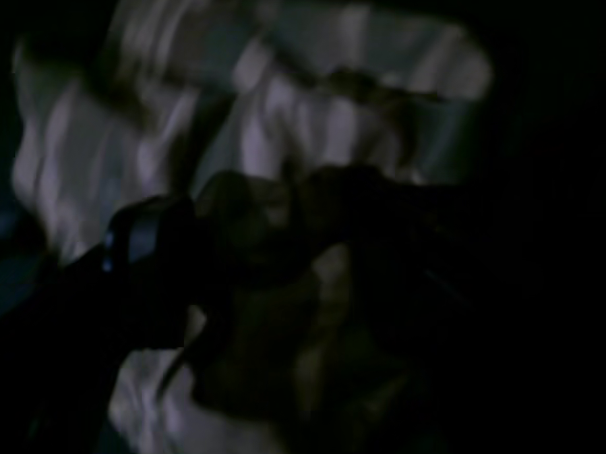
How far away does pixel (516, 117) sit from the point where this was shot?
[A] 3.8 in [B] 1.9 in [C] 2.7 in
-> A
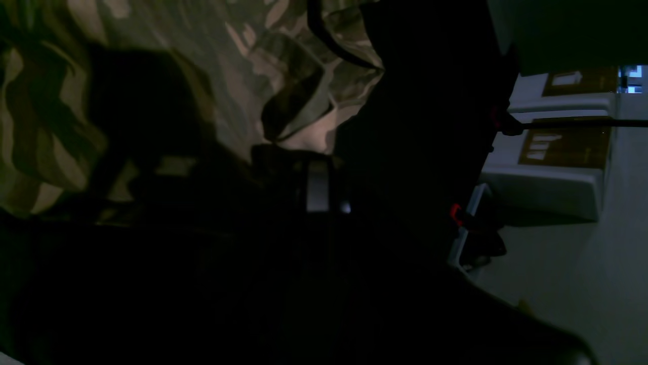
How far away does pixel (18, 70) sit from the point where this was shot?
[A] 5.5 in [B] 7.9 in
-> A
